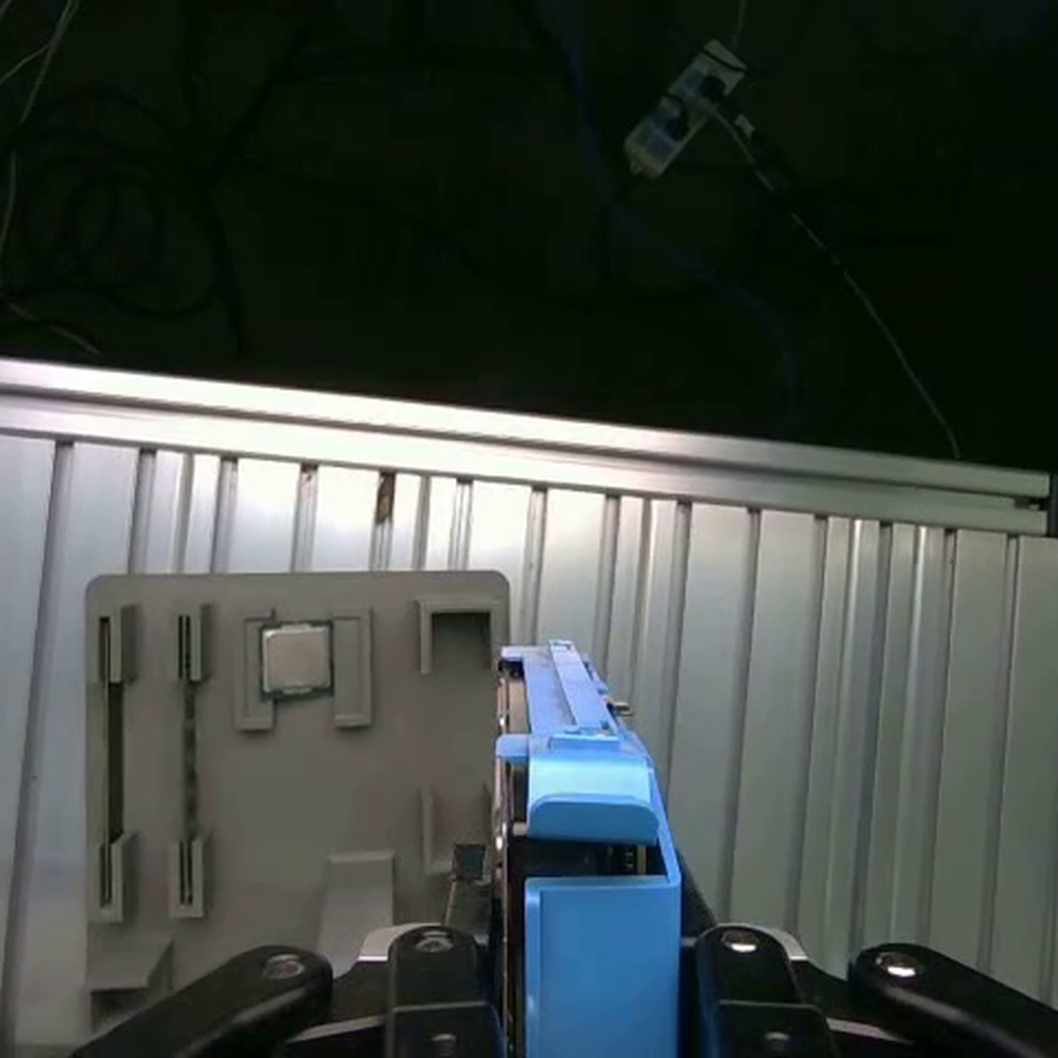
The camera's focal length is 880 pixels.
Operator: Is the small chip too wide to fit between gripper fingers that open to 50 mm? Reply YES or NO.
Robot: NO.
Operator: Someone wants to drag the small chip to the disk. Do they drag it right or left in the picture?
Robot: Right.
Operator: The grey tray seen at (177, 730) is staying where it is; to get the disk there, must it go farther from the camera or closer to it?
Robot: Farther.
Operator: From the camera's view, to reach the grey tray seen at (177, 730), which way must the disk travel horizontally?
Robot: Left.
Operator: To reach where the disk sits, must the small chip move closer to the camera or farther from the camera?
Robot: Closer.
